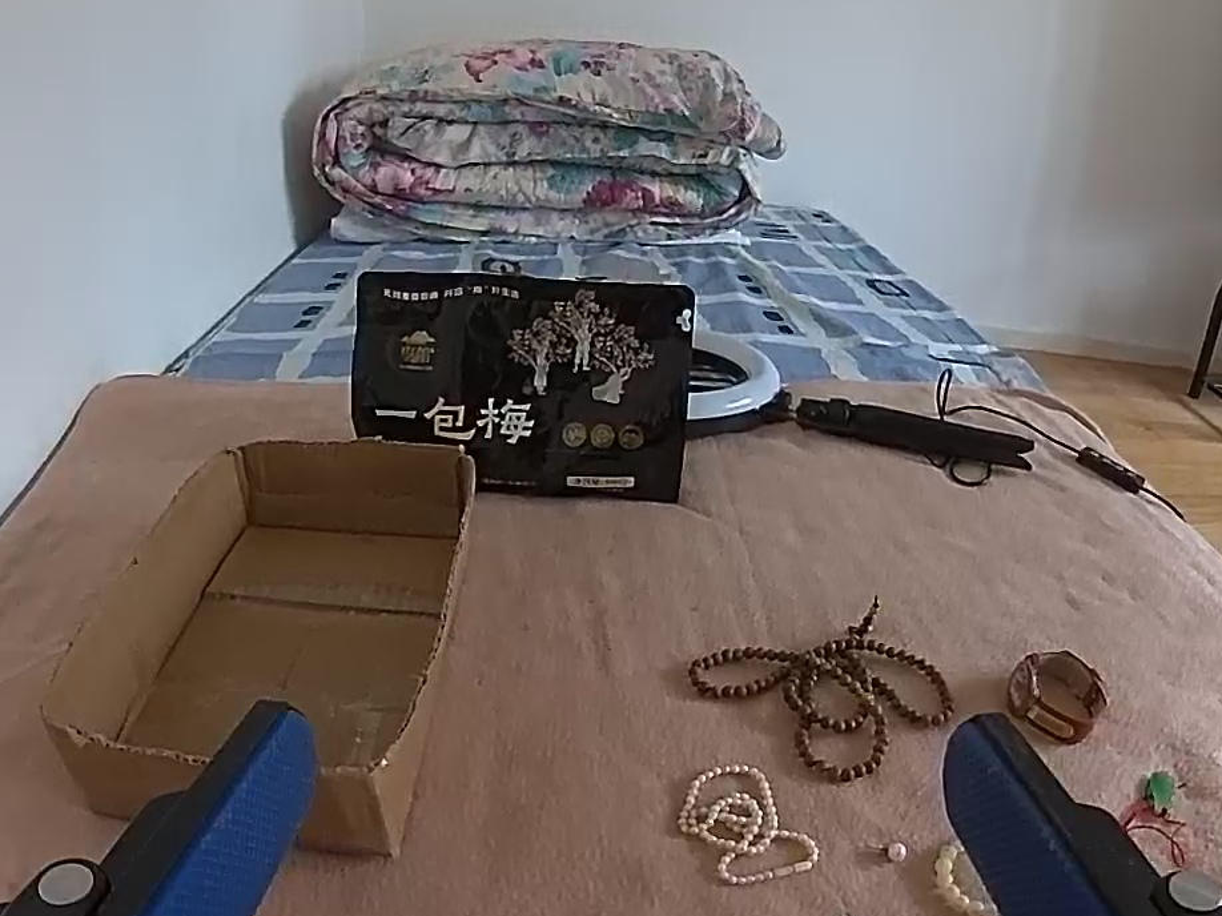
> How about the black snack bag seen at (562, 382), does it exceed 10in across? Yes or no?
No.
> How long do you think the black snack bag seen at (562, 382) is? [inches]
9.2
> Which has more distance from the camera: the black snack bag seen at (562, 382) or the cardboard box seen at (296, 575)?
black snack bag
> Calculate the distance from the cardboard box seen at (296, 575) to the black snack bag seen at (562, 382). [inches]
8.7
